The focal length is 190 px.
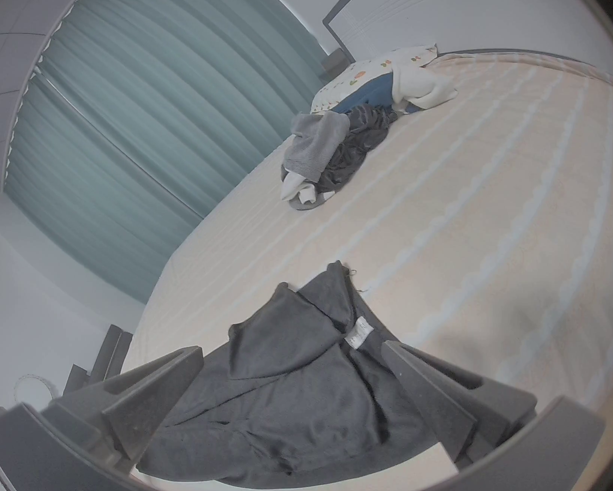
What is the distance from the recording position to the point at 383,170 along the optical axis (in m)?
0.336

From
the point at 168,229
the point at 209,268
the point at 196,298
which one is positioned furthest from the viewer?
the point at 168,229

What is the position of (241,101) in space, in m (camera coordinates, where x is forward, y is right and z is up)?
(1.184, -0.453, 1.069)

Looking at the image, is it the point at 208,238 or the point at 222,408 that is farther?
the point at 208,238

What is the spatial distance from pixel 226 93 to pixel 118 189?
4.147 feet

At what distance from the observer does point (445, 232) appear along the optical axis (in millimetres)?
198

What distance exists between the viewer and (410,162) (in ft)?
0.993

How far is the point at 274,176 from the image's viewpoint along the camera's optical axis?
750mm

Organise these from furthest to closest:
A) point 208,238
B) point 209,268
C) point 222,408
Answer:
point 208,238 > point 209,268 > point 222,408

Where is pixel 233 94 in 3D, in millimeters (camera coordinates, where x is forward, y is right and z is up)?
(1138, -508, 1108)

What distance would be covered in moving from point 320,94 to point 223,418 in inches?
52.73

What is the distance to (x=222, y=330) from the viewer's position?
0.340m

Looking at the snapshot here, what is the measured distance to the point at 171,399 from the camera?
0.176ft

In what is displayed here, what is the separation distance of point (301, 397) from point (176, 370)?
0.156 meters

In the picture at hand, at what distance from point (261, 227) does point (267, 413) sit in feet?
1.396

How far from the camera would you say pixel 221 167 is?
1.421 m

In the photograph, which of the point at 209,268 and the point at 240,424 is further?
the point at 209,268

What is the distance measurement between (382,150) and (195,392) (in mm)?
599

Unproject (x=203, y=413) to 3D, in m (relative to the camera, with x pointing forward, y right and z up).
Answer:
(0.225, -0.162, -0.276)

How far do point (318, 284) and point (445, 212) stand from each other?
0.184 meters

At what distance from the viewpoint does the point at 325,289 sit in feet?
0.786

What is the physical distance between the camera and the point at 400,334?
0.167 metres

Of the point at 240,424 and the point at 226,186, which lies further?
the point at 226,186
